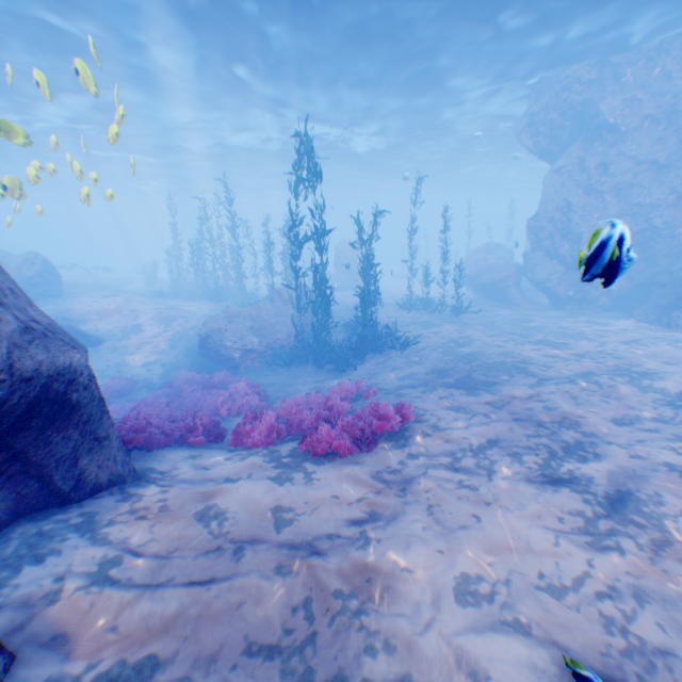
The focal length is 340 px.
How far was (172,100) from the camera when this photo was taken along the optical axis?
21516 mm

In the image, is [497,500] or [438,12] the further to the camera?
[438,12]

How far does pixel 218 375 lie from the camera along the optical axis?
512 inches

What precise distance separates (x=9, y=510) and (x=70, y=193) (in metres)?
65.8

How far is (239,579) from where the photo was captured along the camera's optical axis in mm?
3398

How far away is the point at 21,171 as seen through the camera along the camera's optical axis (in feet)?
125

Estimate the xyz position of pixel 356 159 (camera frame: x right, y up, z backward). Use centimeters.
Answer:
(160, 1881, -3531)

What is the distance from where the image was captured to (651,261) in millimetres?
17094

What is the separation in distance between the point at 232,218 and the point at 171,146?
14.3m

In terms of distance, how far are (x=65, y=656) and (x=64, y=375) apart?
2615 millimetres

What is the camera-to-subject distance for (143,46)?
15938 millimetres

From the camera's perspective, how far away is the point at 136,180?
43781 mm

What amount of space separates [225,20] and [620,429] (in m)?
19.7

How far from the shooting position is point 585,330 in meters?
14.0

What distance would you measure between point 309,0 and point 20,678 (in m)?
19.0

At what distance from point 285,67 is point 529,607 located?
22.9 m

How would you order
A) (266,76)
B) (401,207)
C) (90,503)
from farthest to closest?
(401,207) > (266,76) > (90,503)

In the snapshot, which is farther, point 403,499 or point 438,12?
point 438,12

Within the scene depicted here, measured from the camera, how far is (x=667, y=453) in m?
5.47

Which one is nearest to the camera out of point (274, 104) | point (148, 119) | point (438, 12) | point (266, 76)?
point (438, 12)

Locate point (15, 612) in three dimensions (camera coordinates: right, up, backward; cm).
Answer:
(-267, -222, -279)

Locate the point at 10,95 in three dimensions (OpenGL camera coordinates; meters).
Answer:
(-19.92, 14.79, -20.53)

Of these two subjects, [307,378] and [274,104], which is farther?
[274,104]
